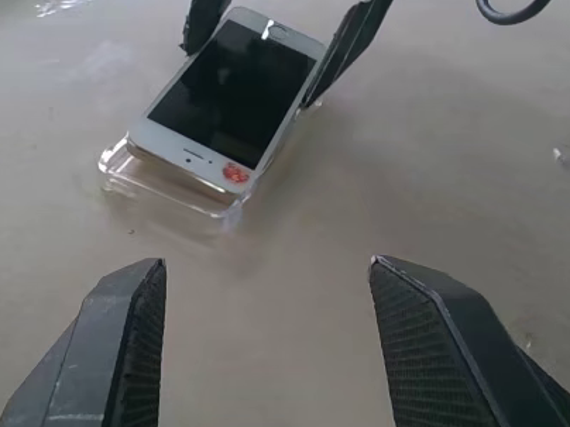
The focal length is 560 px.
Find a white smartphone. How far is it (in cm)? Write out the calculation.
Location: (222, 116)
Edges: (179, 72), (287, 128)
Apparent size = √((287 − 179)² + (128 − 72)²) = 122 px
True size ≈ 5.4 cm
Distance from the camera = focal length × true size ÷ apparent size = 560 × 5.4 ÷ 122 = 24.8 cm
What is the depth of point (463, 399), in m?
0.066
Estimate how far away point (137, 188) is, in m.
0.215
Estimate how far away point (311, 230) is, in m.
0.214
